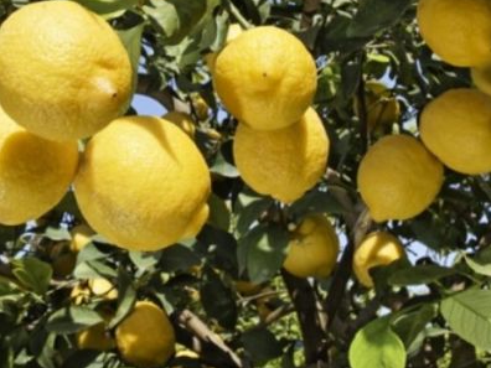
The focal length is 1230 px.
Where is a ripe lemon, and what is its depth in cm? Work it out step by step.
Location: (60, 70)
Edge pixels: (1, 24), (117, 115)
Apparent size = √((117 − 1)² + (115 − 24)²) = 147 px
Actual size ≈ 8.0 cm
Depth = focal length × actual size / apparent size = 1230 × 8.0 / 147 = 66.9 cm
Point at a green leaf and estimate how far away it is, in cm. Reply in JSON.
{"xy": [489, 320], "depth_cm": 81.4}
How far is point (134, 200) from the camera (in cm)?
69.6
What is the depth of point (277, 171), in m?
0.81
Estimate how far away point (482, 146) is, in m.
0.93
